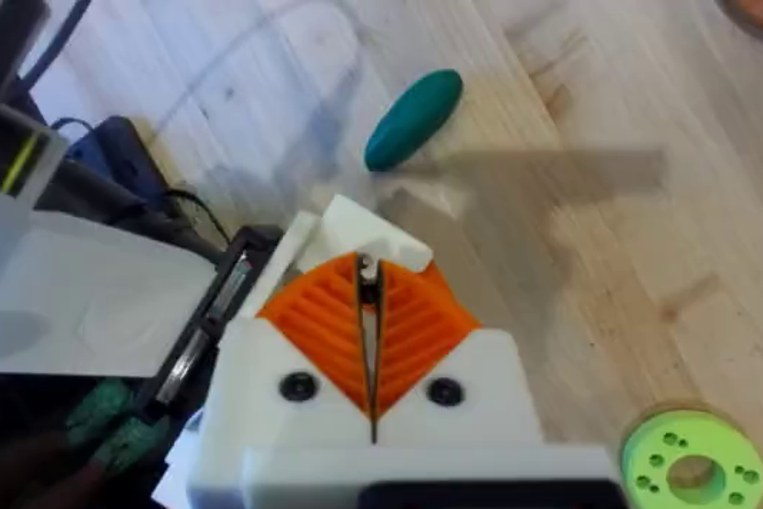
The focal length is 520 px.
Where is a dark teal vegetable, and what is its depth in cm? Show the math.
Location: (422, 109)
Edge pixels: (367, 165), (458, 74)
Apparent size = sqrt((458 - 367)^2 + (165 - 74)^2) = 129 px
Physical size: about 8.8 cm
Depth = focal length * physical size / apparent size = 520 * 8.8 / 129 = 35.5 cm
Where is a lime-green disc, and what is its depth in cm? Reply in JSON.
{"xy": [679, 435], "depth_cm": 36.5}
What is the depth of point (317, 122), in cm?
40.2
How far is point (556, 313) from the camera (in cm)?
38.8
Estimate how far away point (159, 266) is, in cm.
20.8
